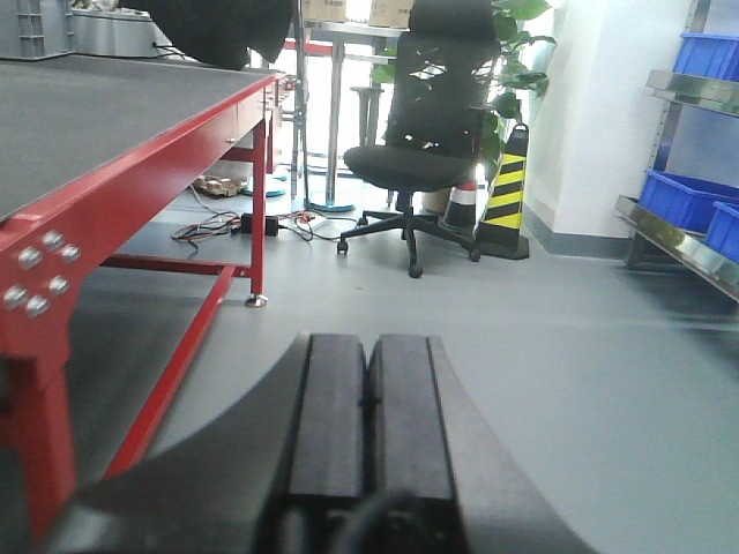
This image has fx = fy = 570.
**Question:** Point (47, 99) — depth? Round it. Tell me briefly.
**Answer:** The camera is 1.1 metres from point (47, 99).

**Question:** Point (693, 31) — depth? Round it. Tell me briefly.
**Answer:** The camera is 2.4 metres from point (693, 31).

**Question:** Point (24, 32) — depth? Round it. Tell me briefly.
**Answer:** The camera is 1.7 metres from point (24, 32).

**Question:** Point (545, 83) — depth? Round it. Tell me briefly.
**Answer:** The camera is 3.0 metres from point (545, 83).

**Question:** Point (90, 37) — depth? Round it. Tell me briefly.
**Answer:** The camera is 2.0 metres from point (90, 37).

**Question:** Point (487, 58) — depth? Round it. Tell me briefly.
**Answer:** The camera is 2.5 metres from point (487, 58).

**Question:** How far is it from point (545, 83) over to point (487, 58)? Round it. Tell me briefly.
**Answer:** Close to 0.6 metres.

